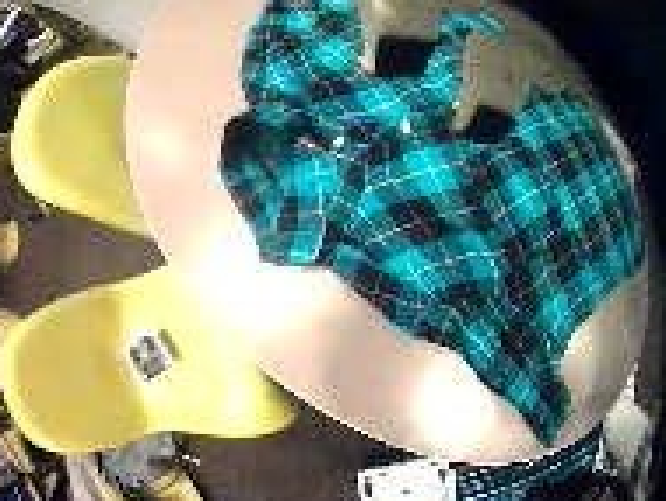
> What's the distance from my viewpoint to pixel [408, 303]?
Roughly 0.247 m.
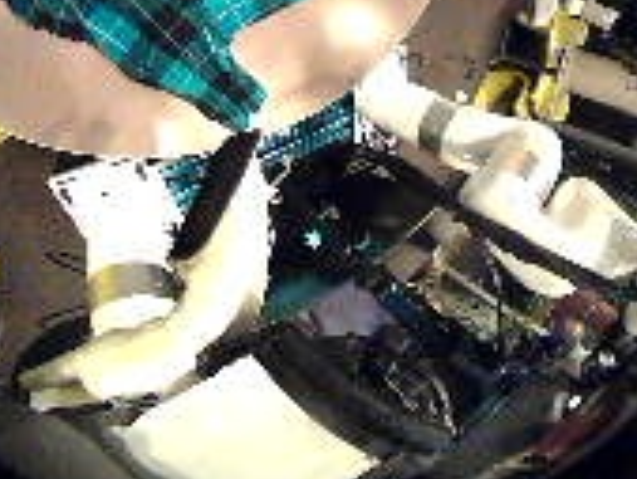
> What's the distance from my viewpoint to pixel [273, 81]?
Roughly 0.275 m.
